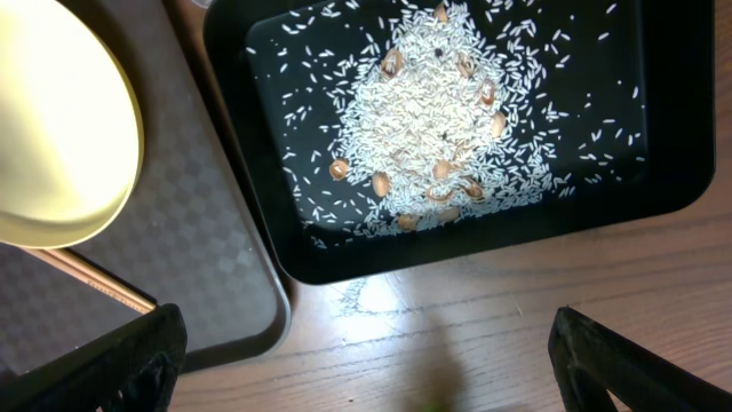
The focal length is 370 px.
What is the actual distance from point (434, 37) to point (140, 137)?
8.41 inches

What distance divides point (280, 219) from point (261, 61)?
108 millimetres

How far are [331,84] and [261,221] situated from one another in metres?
0.115

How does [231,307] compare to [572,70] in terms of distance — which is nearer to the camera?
[572,70]

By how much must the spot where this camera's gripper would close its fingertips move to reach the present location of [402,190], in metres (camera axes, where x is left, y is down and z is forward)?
(-0.029, -0.045, 0.172)

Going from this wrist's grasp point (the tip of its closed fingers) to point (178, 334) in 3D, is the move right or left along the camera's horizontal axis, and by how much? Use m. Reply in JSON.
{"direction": "left", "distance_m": 0.046}

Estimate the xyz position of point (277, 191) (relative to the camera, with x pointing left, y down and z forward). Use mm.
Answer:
(61, -9, 265)

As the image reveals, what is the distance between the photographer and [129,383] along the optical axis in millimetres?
73

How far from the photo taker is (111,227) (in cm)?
29.3

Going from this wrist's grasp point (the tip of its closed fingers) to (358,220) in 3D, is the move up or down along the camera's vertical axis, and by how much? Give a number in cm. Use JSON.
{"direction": "up", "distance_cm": 2.3}

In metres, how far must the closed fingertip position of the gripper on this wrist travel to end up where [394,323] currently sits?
0.221

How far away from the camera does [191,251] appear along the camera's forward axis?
295 millimetres

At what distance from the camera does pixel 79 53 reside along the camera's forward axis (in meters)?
0.254

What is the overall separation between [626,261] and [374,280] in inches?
7.50

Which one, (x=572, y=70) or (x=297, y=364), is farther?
(x=297, y=364)

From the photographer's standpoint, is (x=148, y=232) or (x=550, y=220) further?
(x=148, y=232)

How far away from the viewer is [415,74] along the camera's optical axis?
24.3 centimetres

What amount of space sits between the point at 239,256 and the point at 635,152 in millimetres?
296

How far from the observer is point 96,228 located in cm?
28.3

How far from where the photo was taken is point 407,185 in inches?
10.44

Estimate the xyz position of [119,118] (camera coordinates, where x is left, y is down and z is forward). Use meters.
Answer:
(0.176, -0.062, 0.267)

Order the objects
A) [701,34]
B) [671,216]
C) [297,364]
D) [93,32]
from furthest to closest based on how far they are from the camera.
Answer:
[297,364], [671,216], [93,32], [701,34]

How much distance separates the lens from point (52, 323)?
1.062ft

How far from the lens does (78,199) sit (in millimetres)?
288

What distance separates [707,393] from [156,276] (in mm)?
334

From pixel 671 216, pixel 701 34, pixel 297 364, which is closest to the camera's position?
pixel 701 34

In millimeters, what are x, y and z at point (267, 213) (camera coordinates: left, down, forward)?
(64, 6, 251)
